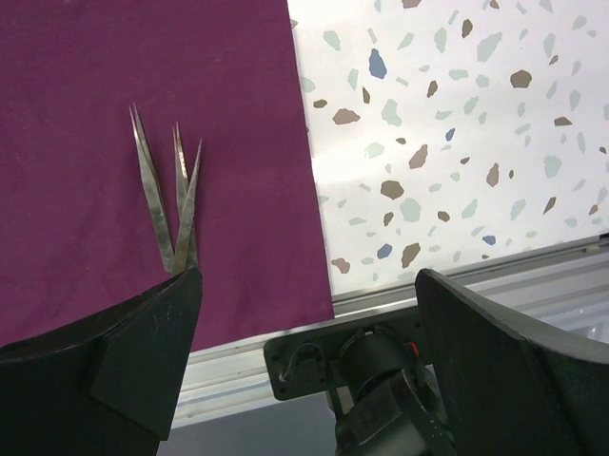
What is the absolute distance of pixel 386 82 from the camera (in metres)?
0.283

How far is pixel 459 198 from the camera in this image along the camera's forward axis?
0.331 m

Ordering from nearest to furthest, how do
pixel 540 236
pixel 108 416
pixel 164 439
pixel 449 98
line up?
pixel 108 416
pixel 164 439
pixel 449 98
pixel 540 236

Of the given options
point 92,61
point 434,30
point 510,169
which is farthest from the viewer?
point 510,169

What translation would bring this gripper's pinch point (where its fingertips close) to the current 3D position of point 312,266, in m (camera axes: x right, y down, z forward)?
(0.002, 0.011, 0.179)

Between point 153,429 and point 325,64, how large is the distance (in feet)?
0.823

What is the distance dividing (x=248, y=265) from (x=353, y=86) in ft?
0.543

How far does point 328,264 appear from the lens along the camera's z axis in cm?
33.4

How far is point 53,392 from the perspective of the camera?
0.211ft

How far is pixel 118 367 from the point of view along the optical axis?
0.086 meters

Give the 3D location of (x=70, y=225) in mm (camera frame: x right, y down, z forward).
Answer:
(-182, -6, 279)

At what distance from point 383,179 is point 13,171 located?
27.4 cm

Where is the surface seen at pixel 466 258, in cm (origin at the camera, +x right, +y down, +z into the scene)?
(14.8, 2.4, 35.7)

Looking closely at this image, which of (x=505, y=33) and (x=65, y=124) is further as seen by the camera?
(x=505, y=33)

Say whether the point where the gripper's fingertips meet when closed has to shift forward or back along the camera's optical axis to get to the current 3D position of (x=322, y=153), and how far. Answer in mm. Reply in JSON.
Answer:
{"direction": "forward", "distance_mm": 146}

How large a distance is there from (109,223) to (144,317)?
21.7 cm

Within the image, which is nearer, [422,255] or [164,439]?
[164,439]

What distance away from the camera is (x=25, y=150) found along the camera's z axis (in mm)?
257

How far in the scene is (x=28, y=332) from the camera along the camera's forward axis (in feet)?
0.999

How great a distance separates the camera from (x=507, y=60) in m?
0.292

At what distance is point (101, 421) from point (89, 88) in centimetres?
24.4

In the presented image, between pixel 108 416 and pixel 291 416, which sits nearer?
pixel 108 416

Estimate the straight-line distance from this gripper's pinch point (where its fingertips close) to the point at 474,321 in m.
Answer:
0.068

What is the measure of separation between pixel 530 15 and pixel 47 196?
0.386 m

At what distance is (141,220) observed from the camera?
286mm

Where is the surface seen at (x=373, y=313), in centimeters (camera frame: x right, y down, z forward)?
(5.9, 7.7, 36.0)

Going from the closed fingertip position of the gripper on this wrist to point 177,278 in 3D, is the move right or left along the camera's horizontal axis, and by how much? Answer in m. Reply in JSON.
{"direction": "left", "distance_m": 0.045}
